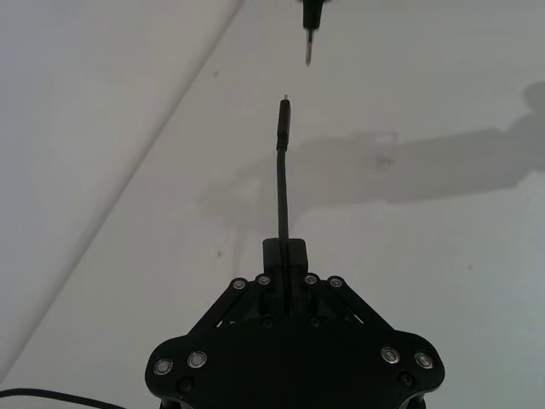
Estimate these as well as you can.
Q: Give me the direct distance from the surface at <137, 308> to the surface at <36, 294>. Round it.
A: 13cm
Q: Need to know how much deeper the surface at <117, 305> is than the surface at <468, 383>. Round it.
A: 9cm
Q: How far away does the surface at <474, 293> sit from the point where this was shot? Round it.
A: 27cm
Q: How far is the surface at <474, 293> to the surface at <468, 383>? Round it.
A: 7cm
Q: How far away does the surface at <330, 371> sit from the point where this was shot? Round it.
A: 10cm
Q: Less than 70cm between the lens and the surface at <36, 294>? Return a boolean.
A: true
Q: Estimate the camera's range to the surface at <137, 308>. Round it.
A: 32cm
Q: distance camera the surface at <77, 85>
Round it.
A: 40cm
